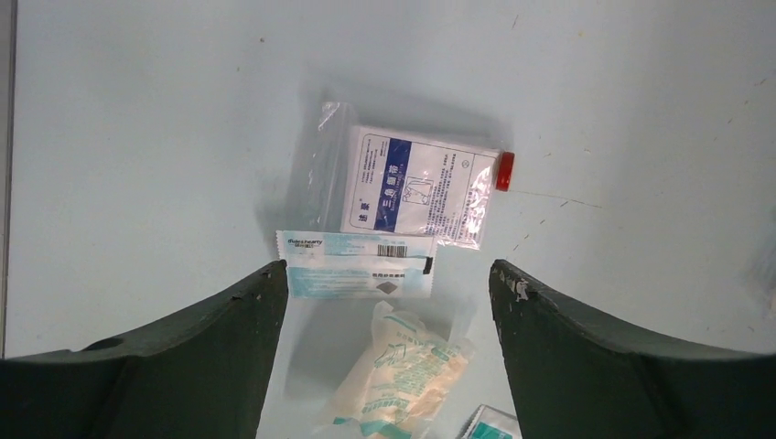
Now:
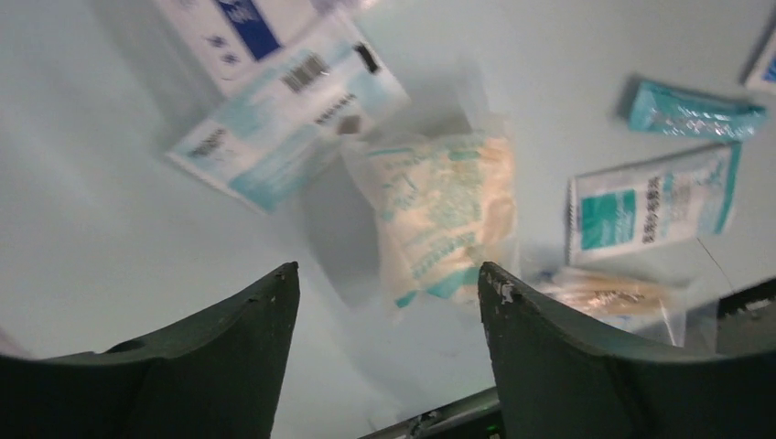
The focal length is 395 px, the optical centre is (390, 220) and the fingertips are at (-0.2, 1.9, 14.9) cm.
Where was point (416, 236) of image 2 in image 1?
[381, 384]
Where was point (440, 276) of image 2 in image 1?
[372, 418]
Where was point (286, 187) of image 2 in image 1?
[318, 292]
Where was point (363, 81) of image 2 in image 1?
[415, 273]
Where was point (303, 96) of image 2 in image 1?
[379, 259]
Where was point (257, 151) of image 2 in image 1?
[326, 264]
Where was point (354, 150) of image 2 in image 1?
[384, 309]
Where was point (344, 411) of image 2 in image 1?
out of view
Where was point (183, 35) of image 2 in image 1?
[348, 188]
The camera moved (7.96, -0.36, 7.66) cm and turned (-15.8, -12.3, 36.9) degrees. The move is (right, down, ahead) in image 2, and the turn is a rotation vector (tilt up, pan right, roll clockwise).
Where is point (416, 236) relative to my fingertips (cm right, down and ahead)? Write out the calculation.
Same point in image 1: (381, 384)
Lens distortion: small
Corrected for the turn = (381, 384) rotated by (15.8, 12.3, -36.9) degrees = (525, 225)
Disparity in x = 525 - 416 = 109 px
Pixels from centre = 525 - 390 = 135 px
Depth = (focal length × move right - pixels from centre × move ahead) / disparity = (395 × 7.96 - 135 × 7.66) / 109 = (3144.2 - 1034.1) / 109 = 2110.1 / 109 = 19.4 cm
Right of the camera = (x - centre x) × depth / focal length = (416 - 390) × 19.4 / 395 = 1.3 cm
Down from the camera = (y - centre y) × depth / focal length = (236 - 220) × 19.4 / 395 = 0.8 cm
From the fingertips = (right, down, depth) - fingertips = (1.3, 0.8, 19.4) - (-0.2, 1.9, 14.9) = (1.5, -1.1, 4.5) cm
Between the fingers? no
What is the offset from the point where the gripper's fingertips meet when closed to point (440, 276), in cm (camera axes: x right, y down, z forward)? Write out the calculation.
Same point in image 1: (372, 418)
Lens distortion: small
Corrected for the turn = (372, 418) rotated by (15.8, 12.3, -36.9) degrees = (535, 254)
Disparity in x = 535 - 440 = 95 px
Pixels from centre = 535 - 390 = 145 px
Depth = (focal length × move right - pixels from centre × move ahead) / disparity = (395 × 7.96 - 145 × 7.66) / 95 = (3144.2 - 1110.7) / 95 = 2033.5 / 95 = 21.4 cm
Right of the camera = (x - centre x) × depth / focal length = (440 - 390) × 21.4 / 395 = 2.7 cm
Down from the camera = (y - centre y) × depth / focal length = (276 - 220) × 21.4 / 395 = 3.0 cm
From the fingertips = (right, down, depth) - fingertips = (2.7, 3.0, 21.4) - (-0.2, 1.9, 14.9) = (2.9, 1.1, 6.5) cm
Between the fingers? no
